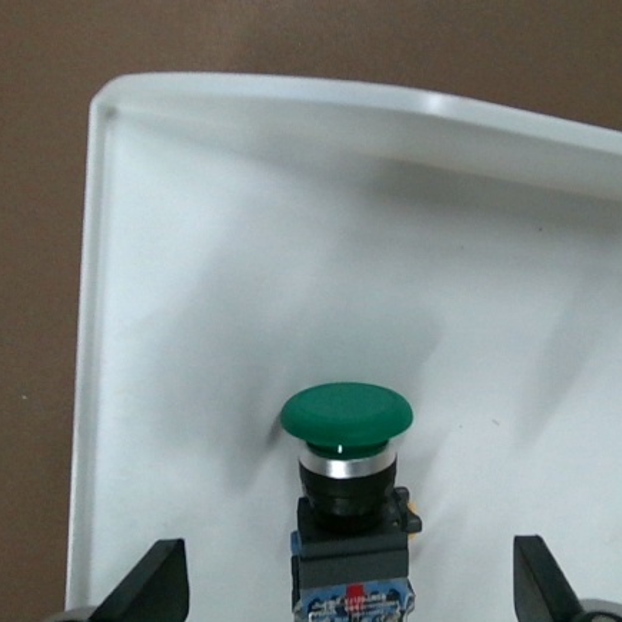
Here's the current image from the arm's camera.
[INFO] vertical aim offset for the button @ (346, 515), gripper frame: 1 centimetre up
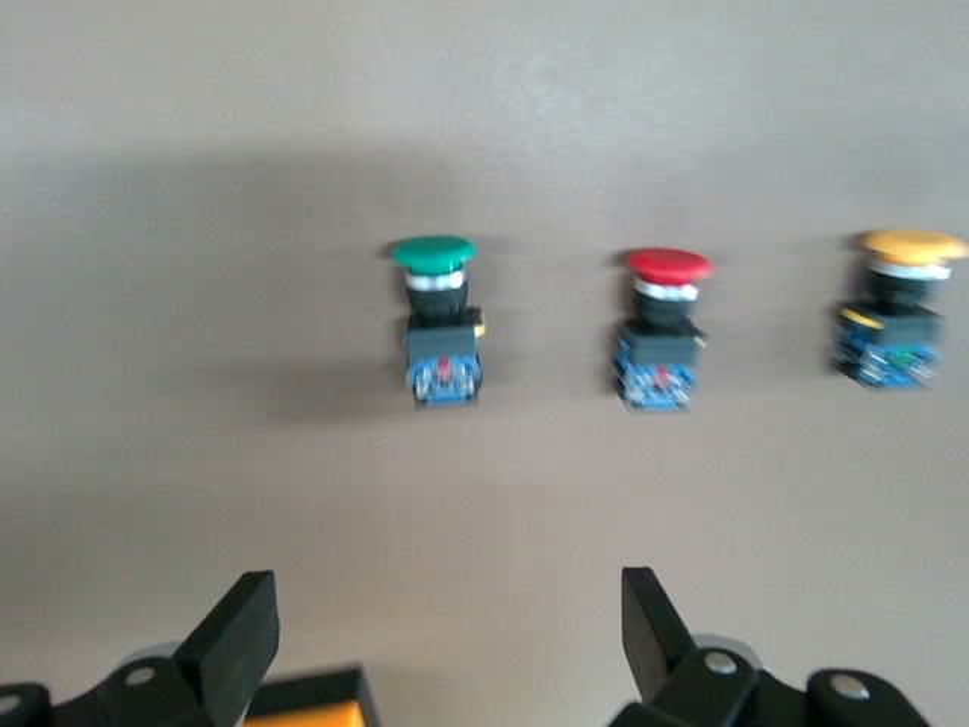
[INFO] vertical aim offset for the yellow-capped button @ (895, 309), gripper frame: 7 centimetres up
